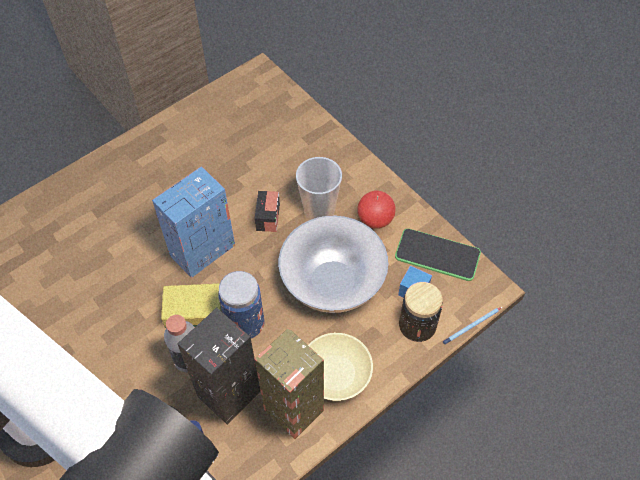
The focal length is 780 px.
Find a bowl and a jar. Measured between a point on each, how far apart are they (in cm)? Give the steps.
Bowl: at (333, 263), depth ≈ 140.7 cm
Jar: at (420, 311), depth ≈ 124.3 cm
Difference across the image ≈ 15.3 cm
Depth difference = 140.7 - 124.3 = 16.4 cm
Distance = √(difference across the image² + depth difference²) = √(15.3² + 16.4²) = 22.4 cm
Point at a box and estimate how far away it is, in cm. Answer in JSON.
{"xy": [291, 382], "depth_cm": 107.3}
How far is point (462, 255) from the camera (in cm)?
141.0
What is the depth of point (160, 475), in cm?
58.7
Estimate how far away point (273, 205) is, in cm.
142.7
